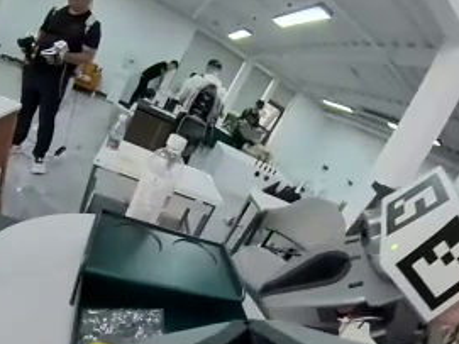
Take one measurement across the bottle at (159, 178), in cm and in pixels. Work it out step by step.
True size ≈ 15.7 cm
Edge pixels: (142, 218), (178, 136)
Apparent size = √((178 - 142)² + (218 - 136)²) = 90 px
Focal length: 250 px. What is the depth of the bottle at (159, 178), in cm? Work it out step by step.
Distance = focal length · true size / apparent size = 250 · 15.7 / 90 = 43.6 cm
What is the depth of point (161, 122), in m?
3.144
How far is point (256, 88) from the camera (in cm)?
529.7
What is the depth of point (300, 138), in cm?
526.3
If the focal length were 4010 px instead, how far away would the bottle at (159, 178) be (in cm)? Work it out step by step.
Distance = focal length · true size / apparent size = 4010 · 15.7 / 90 = 699.5 cm
